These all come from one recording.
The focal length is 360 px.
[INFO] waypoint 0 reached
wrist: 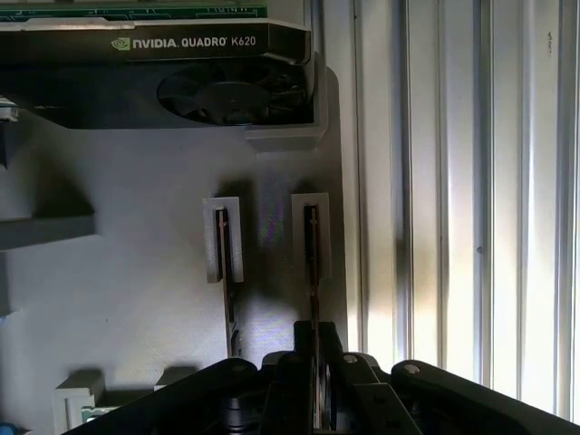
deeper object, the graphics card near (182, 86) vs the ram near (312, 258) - The ram
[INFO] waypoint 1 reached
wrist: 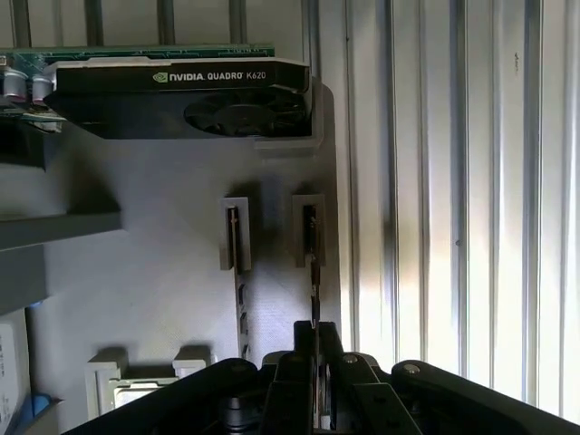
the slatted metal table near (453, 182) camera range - 195 mm
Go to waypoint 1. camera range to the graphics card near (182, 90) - 117 mm
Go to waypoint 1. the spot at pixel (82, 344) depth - 197 mm
